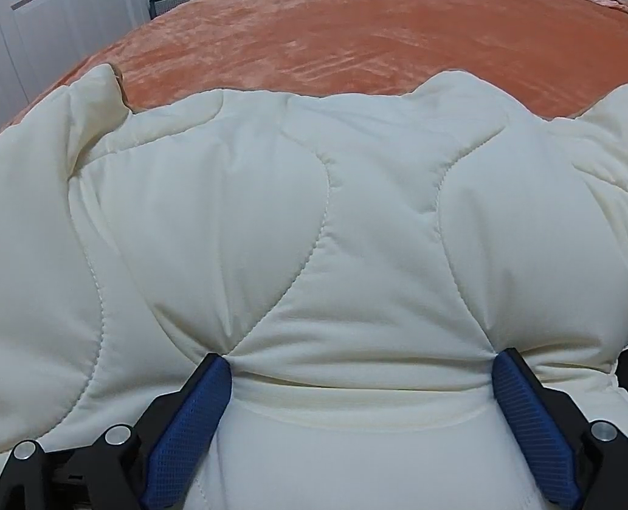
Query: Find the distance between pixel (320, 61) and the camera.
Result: 31.4 cm or so.
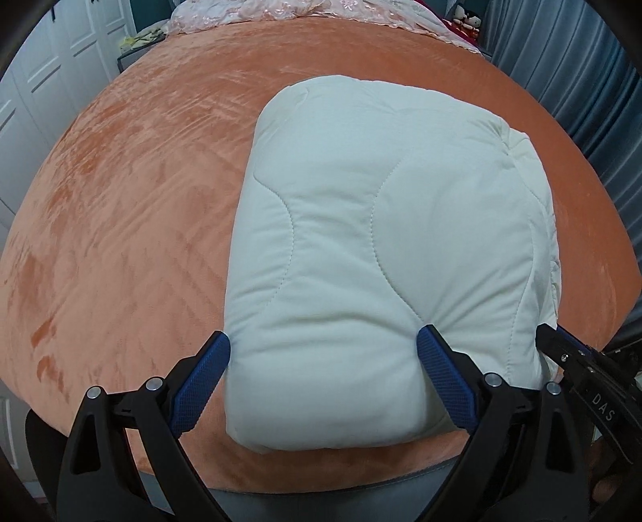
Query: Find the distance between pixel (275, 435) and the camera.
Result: 8.9 cm or so.
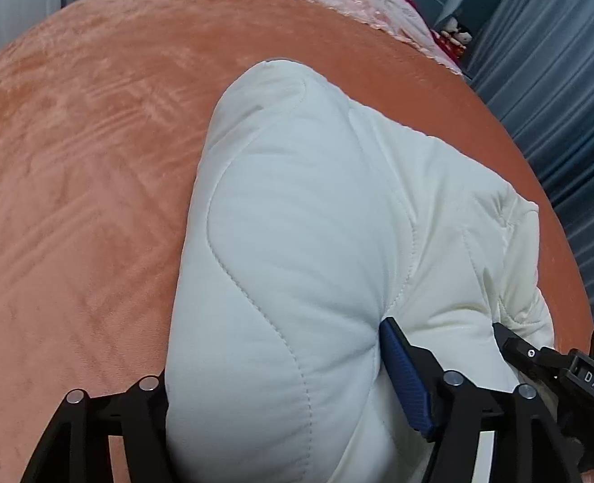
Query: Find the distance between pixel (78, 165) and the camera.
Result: 19.0 cm or so.
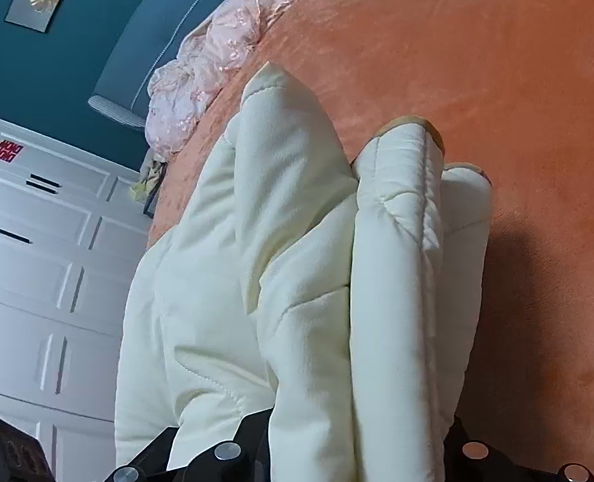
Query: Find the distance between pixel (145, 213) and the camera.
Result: 202.4 cm or so.
